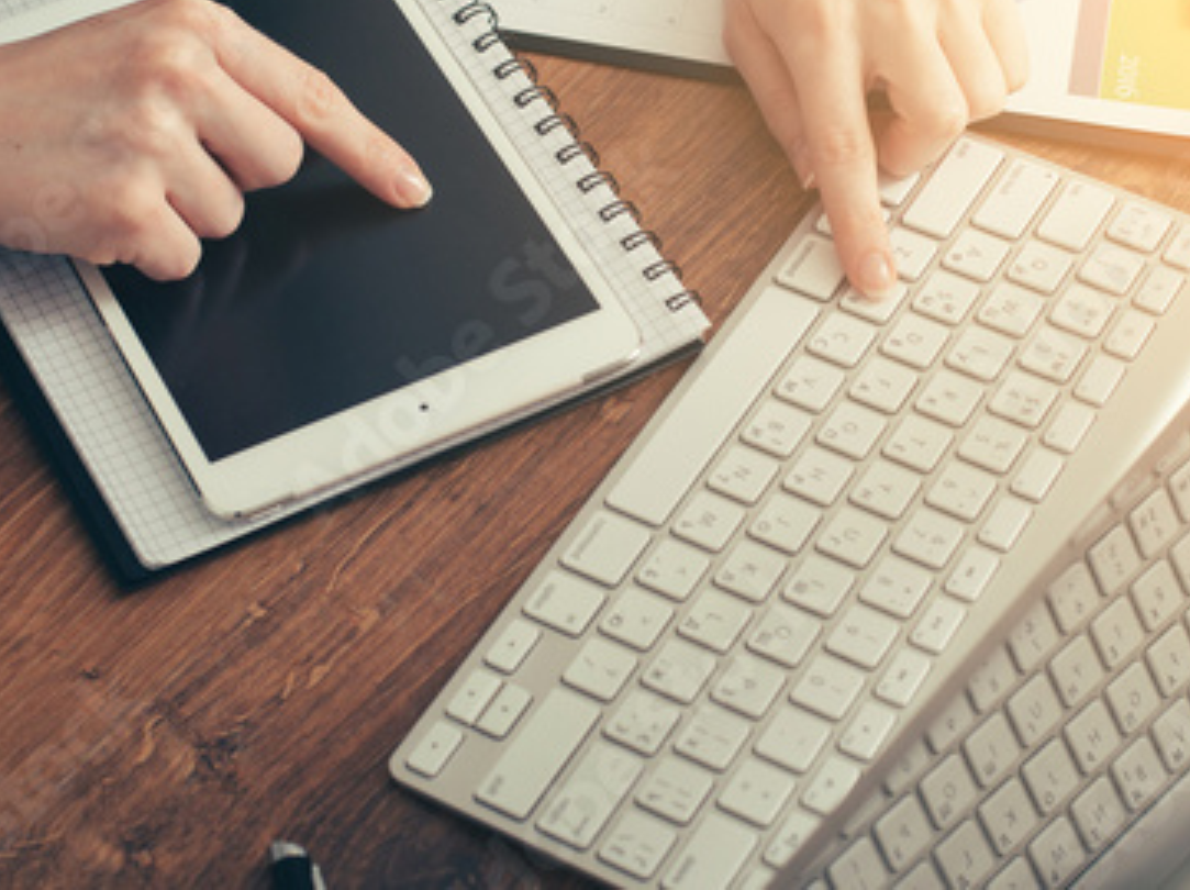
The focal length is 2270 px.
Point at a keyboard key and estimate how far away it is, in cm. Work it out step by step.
Position in the image: (713, 407)
Edge pixels: (631, 515), (799, 298)
Apparent size = √((799 - 631)² + (515 - 298)²) = 274 px
Physical size ≈ 7.7 cm
Distance = focal length × physical size / apparent size = 2270 × 7.7 / 274 = 63.8 cm
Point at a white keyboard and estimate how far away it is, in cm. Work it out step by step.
Position in the image: (835, 529)
Edge pixels: (519, 838), (1158, 206)
Apparent size = √((1158 - 519)² + (838 - 206)²) = 899 px
Physical size ≈ 24.6 cm
Distance = focal length × physical size / apparent size = 2270 × 24.6 / 899 = 62.1 cm
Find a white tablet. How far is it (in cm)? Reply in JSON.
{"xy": [351, 265], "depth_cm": 65.0}
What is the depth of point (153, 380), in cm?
63.4
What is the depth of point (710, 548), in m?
0.619
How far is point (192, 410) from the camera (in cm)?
63.0
